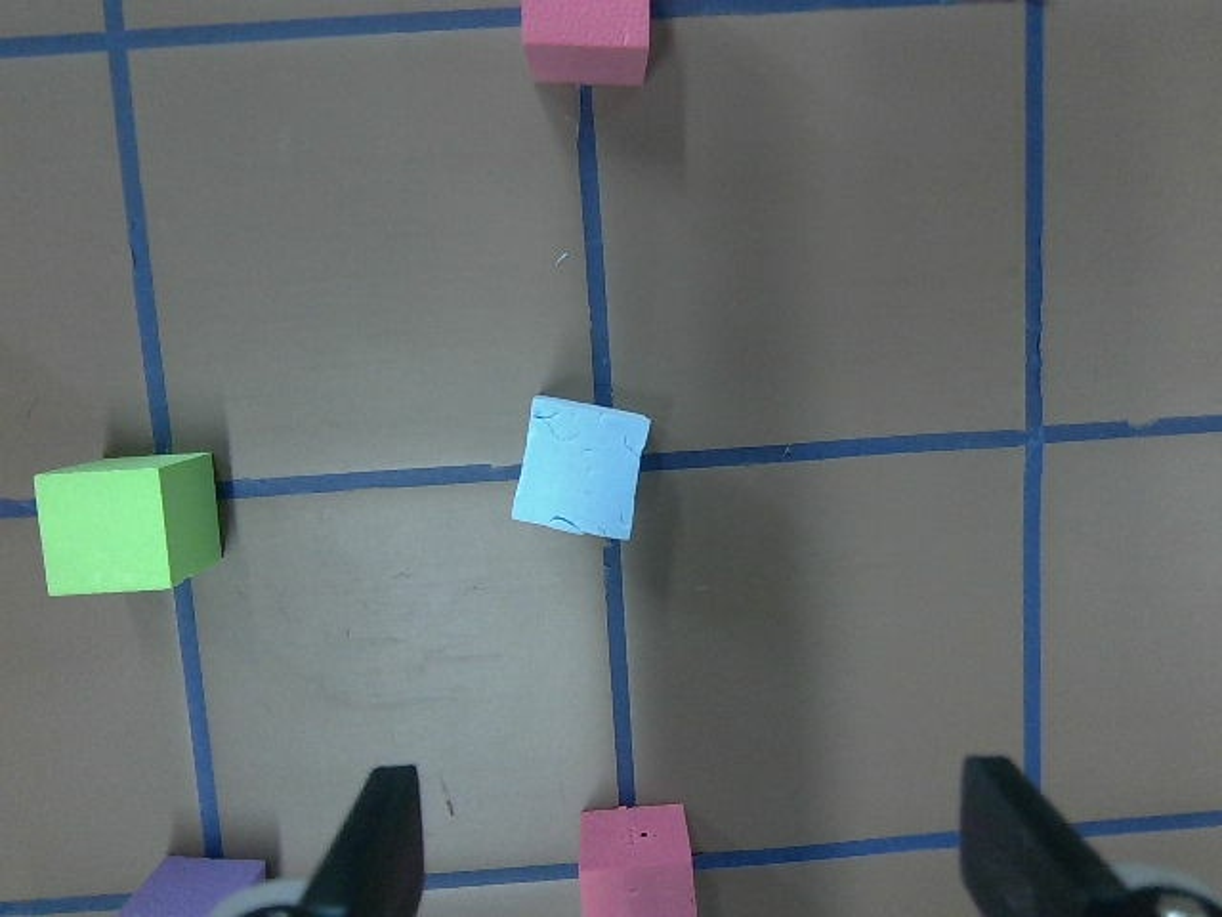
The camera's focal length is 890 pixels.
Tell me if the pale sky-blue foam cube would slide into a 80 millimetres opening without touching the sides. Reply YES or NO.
YES
